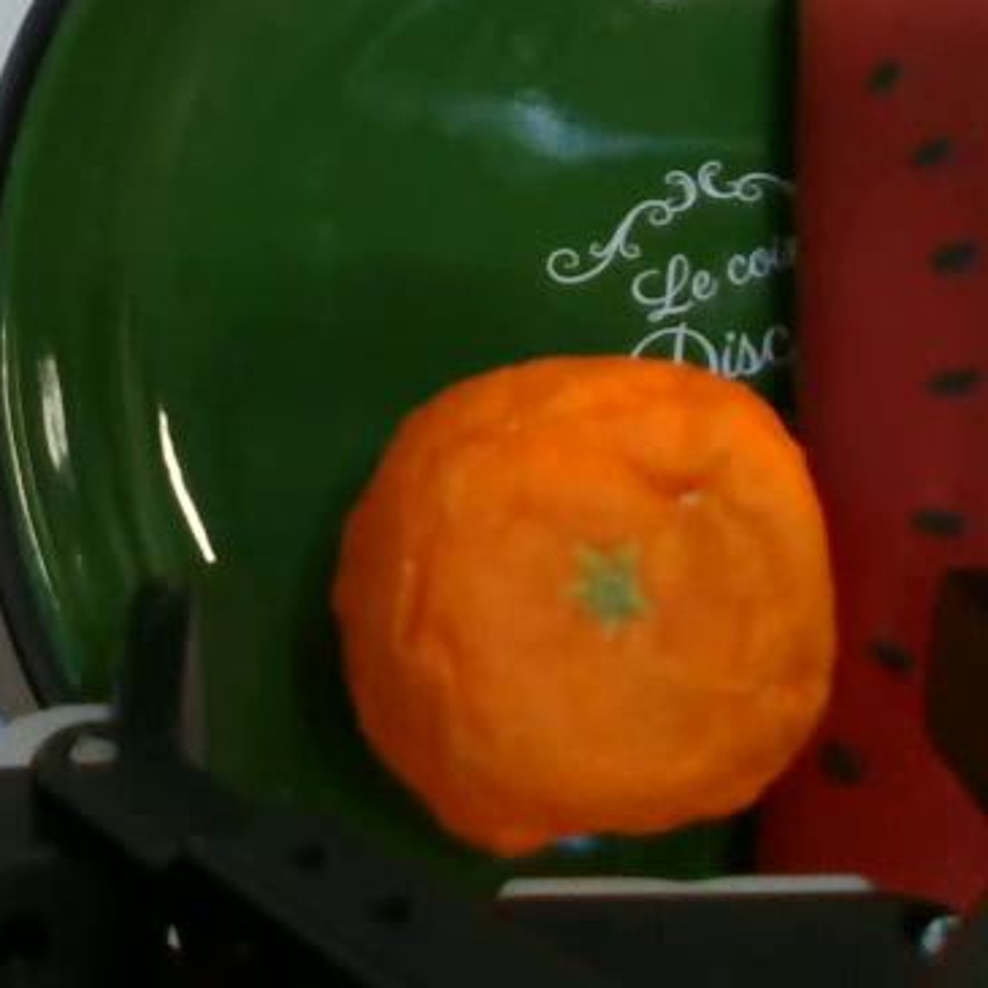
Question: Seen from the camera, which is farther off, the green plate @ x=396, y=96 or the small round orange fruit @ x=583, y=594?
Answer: The green plate

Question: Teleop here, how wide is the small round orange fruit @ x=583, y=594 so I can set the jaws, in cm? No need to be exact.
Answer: About 6 cm

